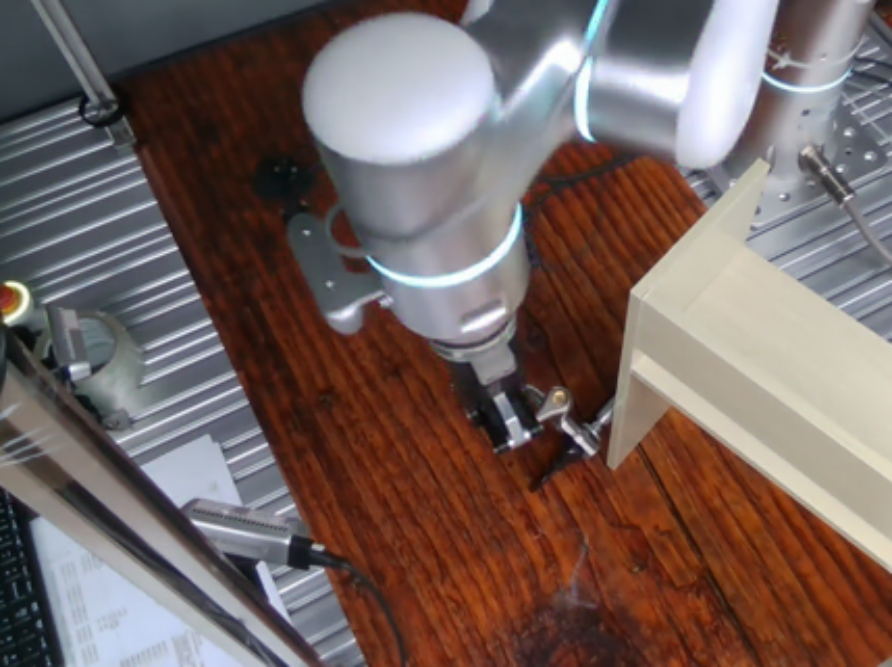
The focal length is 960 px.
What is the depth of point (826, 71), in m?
1.085
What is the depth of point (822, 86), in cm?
110.6
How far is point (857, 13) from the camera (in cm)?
101.8
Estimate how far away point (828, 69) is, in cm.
108.3
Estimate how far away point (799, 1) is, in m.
1.010
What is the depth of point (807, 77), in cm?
109.0
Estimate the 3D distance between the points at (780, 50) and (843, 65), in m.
0.079
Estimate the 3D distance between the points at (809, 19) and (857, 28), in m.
0.063
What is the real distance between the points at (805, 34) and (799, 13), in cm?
2.6
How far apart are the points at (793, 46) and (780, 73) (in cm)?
4.5
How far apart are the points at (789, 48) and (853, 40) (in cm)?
7.1
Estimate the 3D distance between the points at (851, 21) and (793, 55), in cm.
7.2
